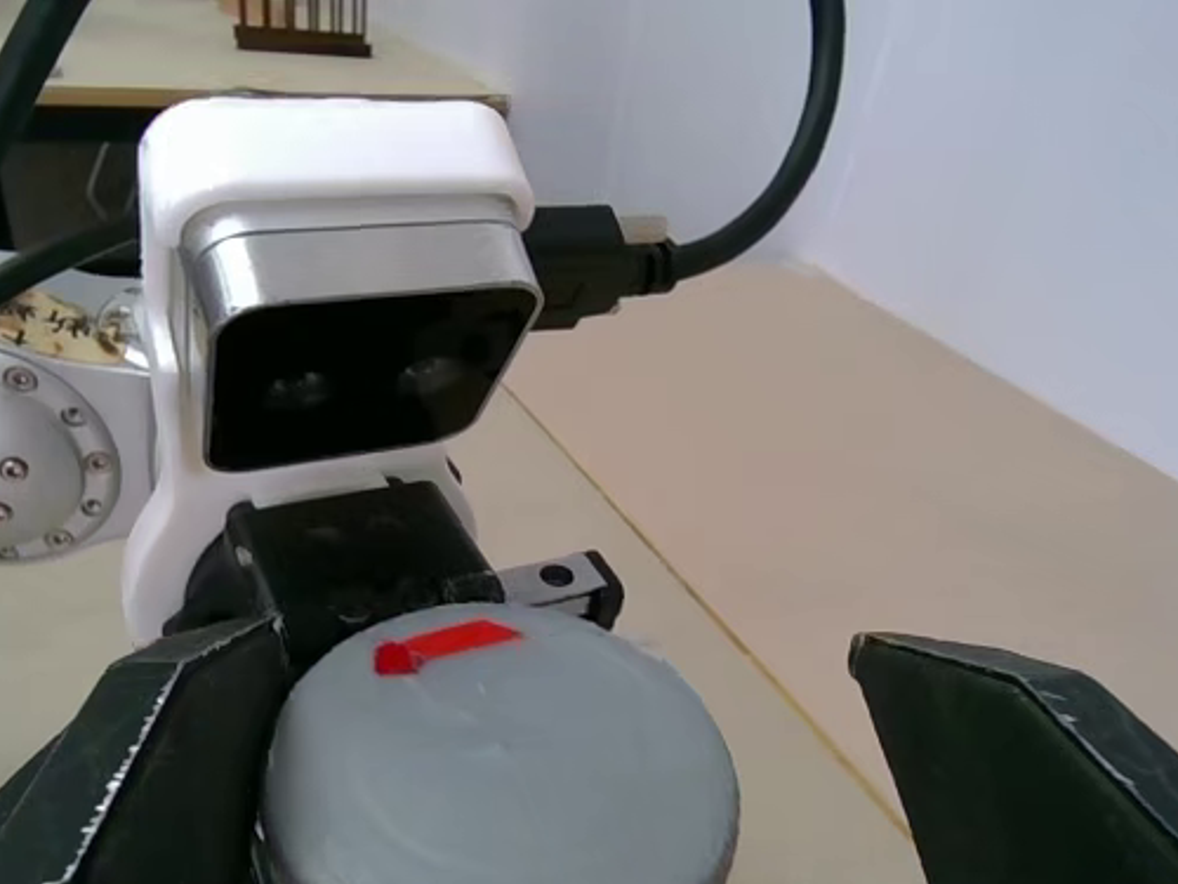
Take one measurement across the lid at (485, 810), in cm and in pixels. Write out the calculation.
Actual size: about 4.3 cm
Edge pixels: (268, 793), (735, 831)
Apparent size = sqrt((735 - 268)^2 + (831 - 793)^2) = 469 px
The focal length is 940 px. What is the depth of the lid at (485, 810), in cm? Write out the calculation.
Distance from the camera = focal length * actual size / apparent size = 940 * 4.3 / 469 = 8.6 cm
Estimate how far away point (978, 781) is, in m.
0.079
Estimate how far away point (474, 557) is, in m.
0.141
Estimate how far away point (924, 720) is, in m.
0.088
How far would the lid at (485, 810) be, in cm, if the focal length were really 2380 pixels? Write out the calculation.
Distance from the camera = focal length * actual size / apparent size = 2380 * 4.3 / 469 = 21.8 cm
